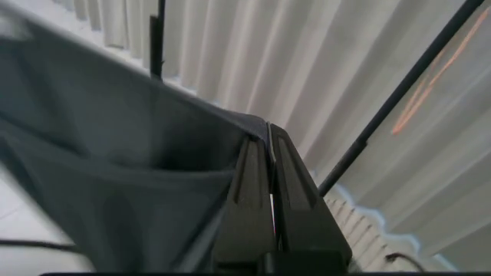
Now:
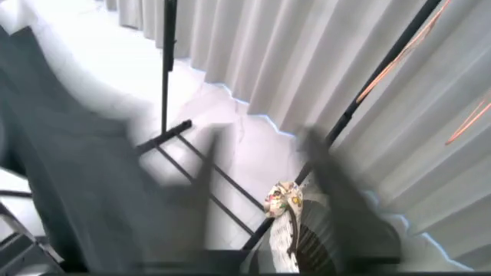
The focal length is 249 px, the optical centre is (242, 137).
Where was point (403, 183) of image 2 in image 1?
[411, 202]
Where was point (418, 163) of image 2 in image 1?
[427, 181]
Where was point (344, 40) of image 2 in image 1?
[342, 55]
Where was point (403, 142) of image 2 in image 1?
[409, 160]
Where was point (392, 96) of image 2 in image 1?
[396, 112]
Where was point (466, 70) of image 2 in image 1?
[474, 83]
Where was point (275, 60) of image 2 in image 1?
[269, 77]
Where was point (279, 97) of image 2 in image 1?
[275, 115]
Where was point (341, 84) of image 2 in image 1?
[341, 101]
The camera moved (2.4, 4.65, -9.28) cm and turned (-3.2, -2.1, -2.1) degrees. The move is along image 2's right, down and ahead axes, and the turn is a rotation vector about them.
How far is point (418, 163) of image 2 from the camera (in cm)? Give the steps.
Same point in image 1: (427, 181)
Lens distortion: small
Without the rotation = (427, 181) rotated by (3.2, 2.1, 2.1) degrees = (438, 175)
Shift in x = 438 - 418 = 20 px
Pixels from centre = 438 - 242 = 196 px
Depth = (focal length · move right - pixels from centre · move ahead) / shift = (249 · 2.4 - 196 · (-9.28)) / 20 = (597.6 - (-1818.88)) / 20 = 2416.48 / 20 = 120.8 cm
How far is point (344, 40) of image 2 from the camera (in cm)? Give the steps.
Same point in image 1: (342, 55)
Lens distortion: small
Without the rotation = (342, 55) rotated by (3.2, 2.1, 2.1) degrees = (358, 42)
Shift in x = 358 - 344 = 14 px
Pixels from centre = 358 - 242 = 116 px
Depth = (focal length · move right - pixels from centre · move ahead) / shift = (249 · 2.4 - 116 · (-9.28)) / 14 = (597.6 - (-1076.48)) / 14 = 1674.08 / 14 = 119.6 cm
